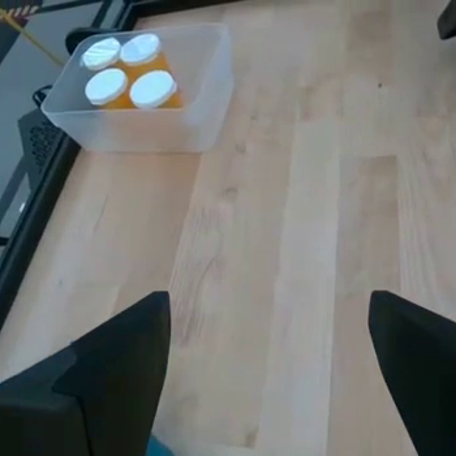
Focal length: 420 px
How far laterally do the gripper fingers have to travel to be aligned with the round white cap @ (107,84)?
Left: 14 centimetres

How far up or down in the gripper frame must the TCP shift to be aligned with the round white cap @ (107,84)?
Up: 6 centimetres

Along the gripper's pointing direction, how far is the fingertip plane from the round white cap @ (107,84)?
Approximately 36 centimetres

